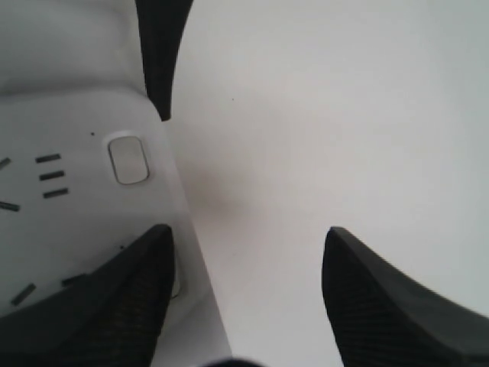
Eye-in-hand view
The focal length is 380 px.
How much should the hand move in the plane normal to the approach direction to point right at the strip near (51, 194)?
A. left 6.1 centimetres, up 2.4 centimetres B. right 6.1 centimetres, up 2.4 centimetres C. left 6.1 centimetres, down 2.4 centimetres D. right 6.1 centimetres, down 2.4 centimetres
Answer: A
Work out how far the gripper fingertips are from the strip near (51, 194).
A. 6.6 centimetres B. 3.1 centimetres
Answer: A
